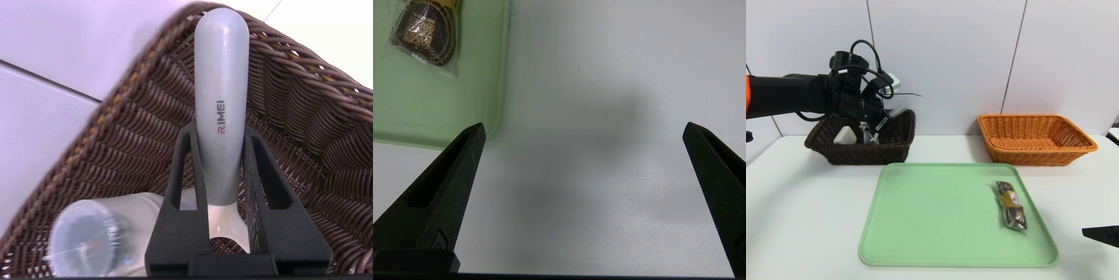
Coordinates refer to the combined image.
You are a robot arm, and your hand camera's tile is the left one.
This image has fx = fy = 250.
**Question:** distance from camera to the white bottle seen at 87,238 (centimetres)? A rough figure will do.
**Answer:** ~11 cm

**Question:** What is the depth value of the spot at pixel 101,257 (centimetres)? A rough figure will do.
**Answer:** ~10 cm

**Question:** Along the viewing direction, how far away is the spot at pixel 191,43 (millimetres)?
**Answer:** ~190 mm

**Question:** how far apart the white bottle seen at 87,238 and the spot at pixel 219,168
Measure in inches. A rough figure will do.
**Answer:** ~3 in

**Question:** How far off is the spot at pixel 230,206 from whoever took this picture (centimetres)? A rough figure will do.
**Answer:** ~17 cm

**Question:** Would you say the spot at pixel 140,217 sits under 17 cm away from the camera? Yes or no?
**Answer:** Yes

